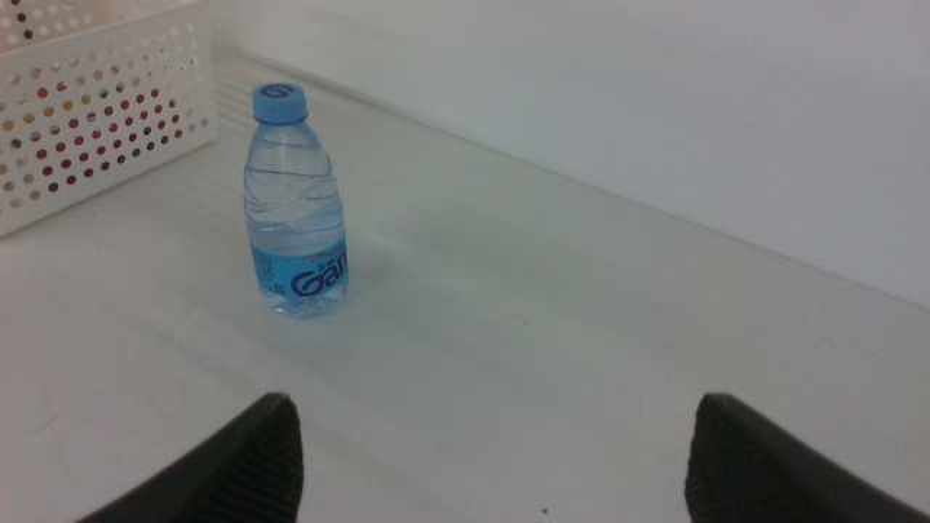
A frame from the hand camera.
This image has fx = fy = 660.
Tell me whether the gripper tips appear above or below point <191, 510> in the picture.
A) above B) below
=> A
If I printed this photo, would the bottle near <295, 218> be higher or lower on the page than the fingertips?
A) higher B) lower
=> A
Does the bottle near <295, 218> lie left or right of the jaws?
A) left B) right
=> A
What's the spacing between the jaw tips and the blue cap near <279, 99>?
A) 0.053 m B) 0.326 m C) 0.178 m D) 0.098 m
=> B
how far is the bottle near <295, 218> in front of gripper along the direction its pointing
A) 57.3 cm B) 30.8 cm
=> B
